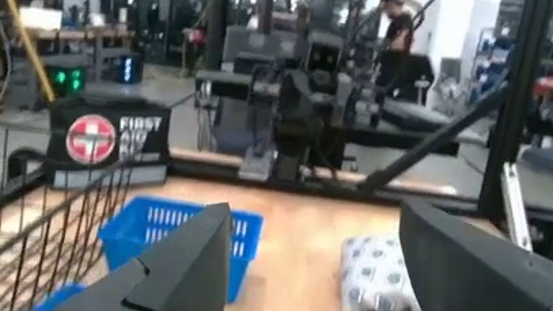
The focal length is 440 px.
Going by the image alone, is the patterned cloth at (378, 299) on the right or the left of the blue basket at (150, 216)?
right
Relative to the photo, should the patterned cloth at (378, 299) be pushed down or up so it arrives at the blue basket at (150, 216)?
up
